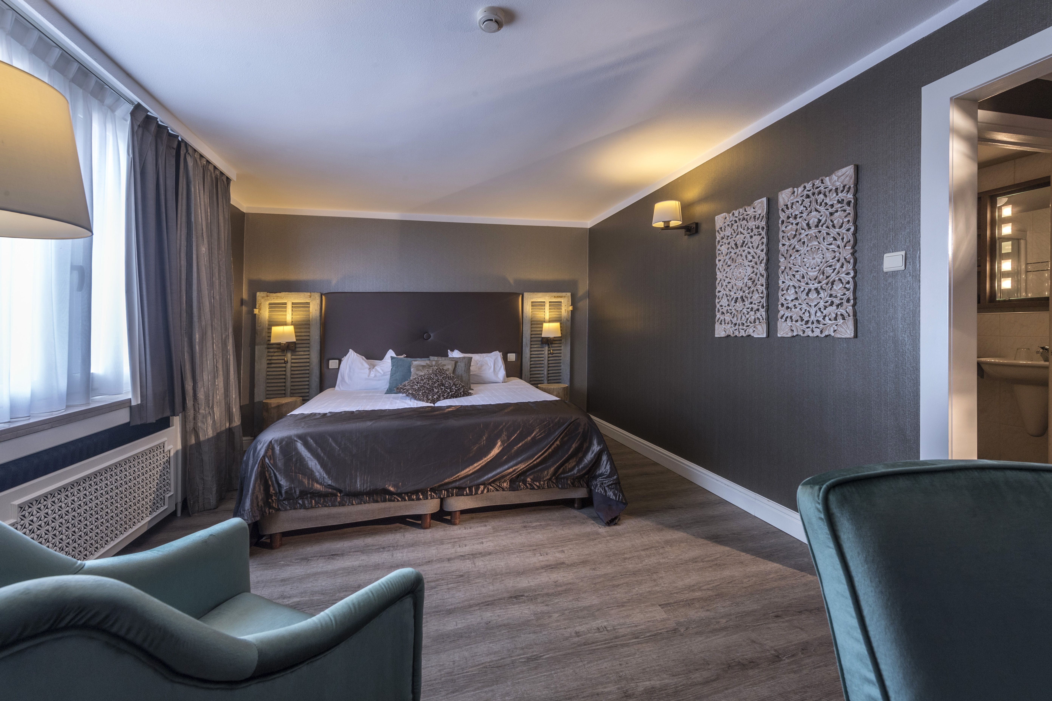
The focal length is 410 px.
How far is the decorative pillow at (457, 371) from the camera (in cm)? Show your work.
Edge pixels: (429, 359), (471, 359)
Real size: about 39.7 cm
Size in pixels = 471 - 429 = 42 px
Distance from the camera = focal length * real size / size in pixels = 410 * 39.7 / 42 = 387.5 cm
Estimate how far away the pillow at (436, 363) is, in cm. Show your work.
Edge pixels: (410, 369), (455, 364)
Real size: about 38.0 cm
Size in pixels = sqrt((455 - 410)^2 + (369 - 364)^2) = 45 px
Distance from the camera = focal length * real size / size in pixels = 410 * 38.0 / 45 = 346.2 cm
